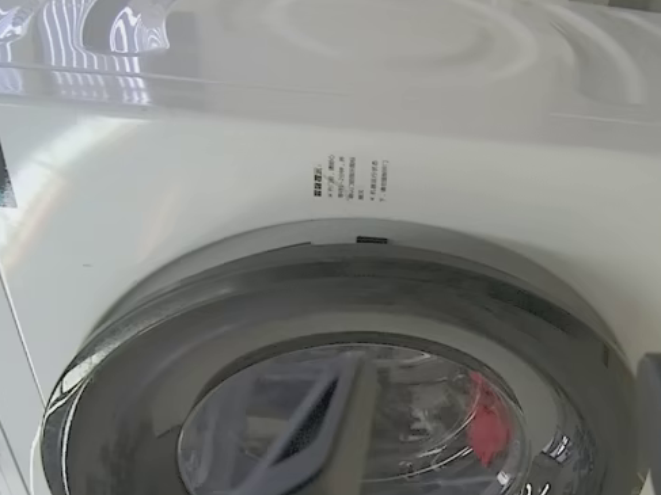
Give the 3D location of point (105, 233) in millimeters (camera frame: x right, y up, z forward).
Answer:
(-142, 7, 474)

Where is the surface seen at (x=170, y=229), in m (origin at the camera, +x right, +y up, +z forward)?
(-0.101, 0.010, 0.468)

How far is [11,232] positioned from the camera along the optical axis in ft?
1.57

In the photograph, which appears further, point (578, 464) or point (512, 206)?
point (578, 464)

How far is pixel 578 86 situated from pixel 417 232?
20.4cm

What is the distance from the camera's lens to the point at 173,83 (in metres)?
0.46

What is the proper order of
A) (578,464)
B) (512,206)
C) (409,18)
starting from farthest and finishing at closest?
(409,18) > (578,464) > (512,206)

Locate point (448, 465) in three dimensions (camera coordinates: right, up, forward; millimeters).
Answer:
(124, -237, 699)

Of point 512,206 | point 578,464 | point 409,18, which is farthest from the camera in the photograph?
point 409,18

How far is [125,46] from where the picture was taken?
51.4cm

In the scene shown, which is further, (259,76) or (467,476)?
(467,476)

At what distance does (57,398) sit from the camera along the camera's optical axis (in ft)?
1.62

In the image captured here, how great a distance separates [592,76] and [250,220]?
312 millimetres

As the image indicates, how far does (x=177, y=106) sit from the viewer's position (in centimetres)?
43.1

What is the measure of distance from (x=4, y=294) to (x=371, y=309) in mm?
249

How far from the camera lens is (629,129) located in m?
0.45

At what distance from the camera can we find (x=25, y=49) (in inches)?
19.53

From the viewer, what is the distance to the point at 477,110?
0.46m

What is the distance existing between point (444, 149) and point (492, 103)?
74 millimetres

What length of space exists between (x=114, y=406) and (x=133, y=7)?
0.32 m

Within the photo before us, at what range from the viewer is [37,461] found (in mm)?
592

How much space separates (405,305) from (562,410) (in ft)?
0.60

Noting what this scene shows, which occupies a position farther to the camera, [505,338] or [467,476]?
[467,476]
